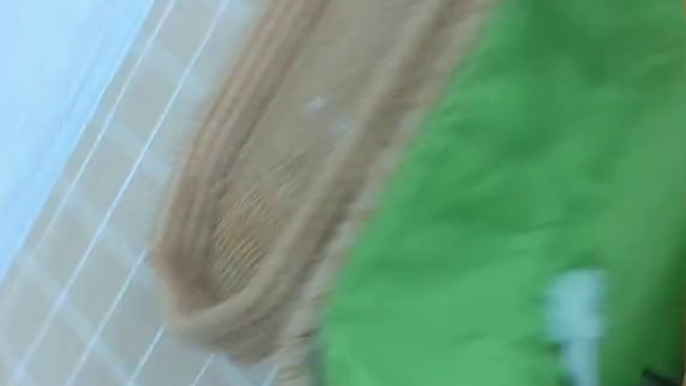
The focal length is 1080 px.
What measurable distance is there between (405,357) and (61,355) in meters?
0.295

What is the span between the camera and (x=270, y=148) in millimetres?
454

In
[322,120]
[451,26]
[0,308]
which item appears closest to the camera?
[451,26]

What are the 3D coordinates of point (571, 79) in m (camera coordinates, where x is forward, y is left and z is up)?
(0.321, -0.068, 0.034)

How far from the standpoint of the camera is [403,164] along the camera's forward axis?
0.301 m

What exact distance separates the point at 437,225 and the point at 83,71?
0.335 metres

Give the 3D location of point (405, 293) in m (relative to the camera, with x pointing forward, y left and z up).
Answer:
(0.323, -0.019, -0.030)

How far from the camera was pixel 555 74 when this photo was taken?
317 millimetres

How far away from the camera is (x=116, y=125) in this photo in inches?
23.51

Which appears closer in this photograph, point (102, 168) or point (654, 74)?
point (654, 74)

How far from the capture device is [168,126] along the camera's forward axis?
1.865ft

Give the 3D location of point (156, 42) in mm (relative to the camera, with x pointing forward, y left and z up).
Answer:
(599, 102, 83)

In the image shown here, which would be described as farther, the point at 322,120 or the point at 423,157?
the point at 322,120

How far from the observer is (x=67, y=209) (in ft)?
1.964

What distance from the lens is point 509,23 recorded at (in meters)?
0.297

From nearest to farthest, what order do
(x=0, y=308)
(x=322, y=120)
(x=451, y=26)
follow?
(x=451, y=26)
(x=322, y=120)
(x=0, y=308)

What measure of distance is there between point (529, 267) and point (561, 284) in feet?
0.039

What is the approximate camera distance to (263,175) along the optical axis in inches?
17.73

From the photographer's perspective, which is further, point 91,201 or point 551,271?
point 91,201

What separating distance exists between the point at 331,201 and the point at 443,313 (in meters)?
0.052

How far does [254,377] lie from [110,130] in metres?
0.192

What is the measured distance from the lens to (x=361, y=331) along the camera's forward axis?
0.307 m

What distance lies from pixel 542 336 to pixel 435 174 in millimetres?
78
